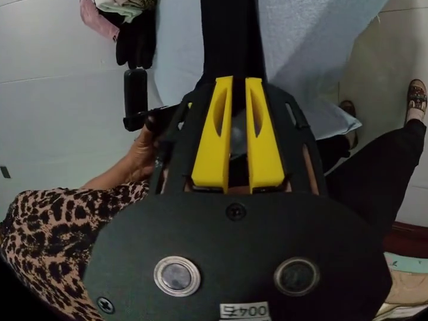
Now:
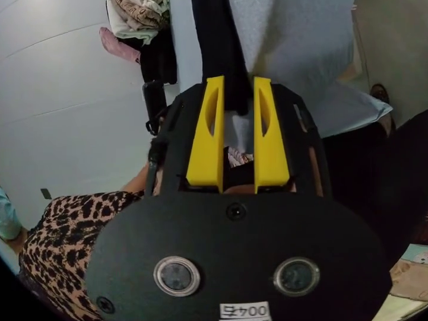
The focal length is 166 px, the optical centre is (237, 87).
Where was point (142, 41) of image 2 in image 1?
[124, 18]
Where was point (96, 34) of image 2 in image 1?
[76, 2]
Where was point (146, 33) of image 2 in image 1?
[130, 10]
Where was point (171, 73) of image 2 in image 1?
[147, 57]
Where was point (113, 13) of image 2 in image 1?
out of view
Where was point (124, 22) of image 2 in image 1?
out of view
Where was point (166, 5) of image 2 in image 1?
out of view
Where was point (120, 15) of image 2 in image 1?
out of view
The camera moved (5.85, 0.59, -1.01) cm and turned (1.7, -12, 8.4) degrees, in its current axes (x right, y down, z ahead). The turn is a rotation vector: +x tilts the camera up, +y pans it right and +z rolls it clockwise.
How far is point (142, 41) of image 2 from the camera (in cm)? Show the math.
Match in image 1: (124, 18)
Lens distortion: too large to triangulate
Depth ≈ 73.2 cm
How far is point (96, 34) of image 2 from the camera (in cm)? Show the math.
Match in image 1: (76, 2)
Lens distortion: too large to triangulate
Depth ≈ 91.4 cm
